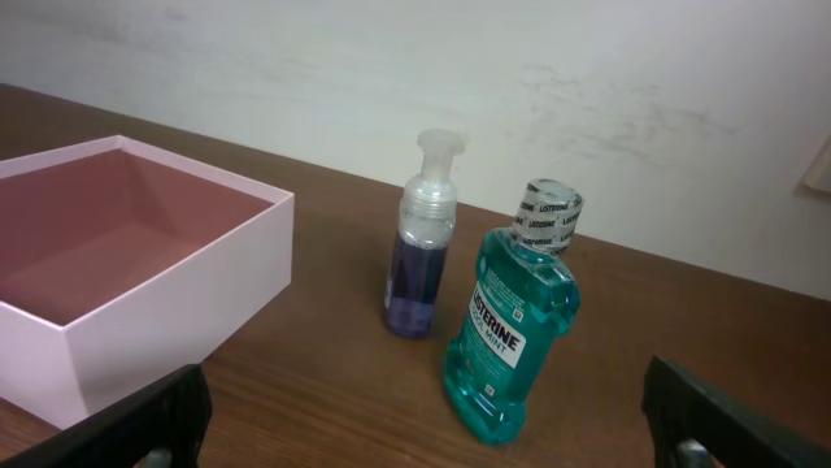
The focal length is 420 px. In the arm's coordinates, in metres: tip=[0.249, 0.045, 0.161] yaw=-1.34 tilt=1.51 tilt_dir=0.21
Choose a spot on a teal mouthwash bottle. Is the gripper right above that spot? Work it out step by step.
Teal mouthwash bottle: pixel (523, 306)
Spot straight below the gripper: below the image
Error right in the image ≈ 0.073 m
Error up in the image ≈ 0.116 m
Image right, in the arm's axes = (cos(yaw), sin(yaw)) = (cos(-1.34), sin(-1.34)) = (0.229, -0.973)
Image up, in the arm's axes = (-sin(yaw), cos(yaw)) = (0.973, 0.229)
Move = error right × image right + error up × image up = 0.073 × (0.229, -0.973) + 0.116 × (0.973, 0.229) = (0.130, -0.044) m
Target = tip + move = (0.249, 0.045) + (0.130, -0.044) = (0.379, 0.001) m
Distance to move = √(0.130² + (-0.044)²) = 0.137 m
Lined up (within 0.02 m)? 0.137 ≥ 0.02, so no
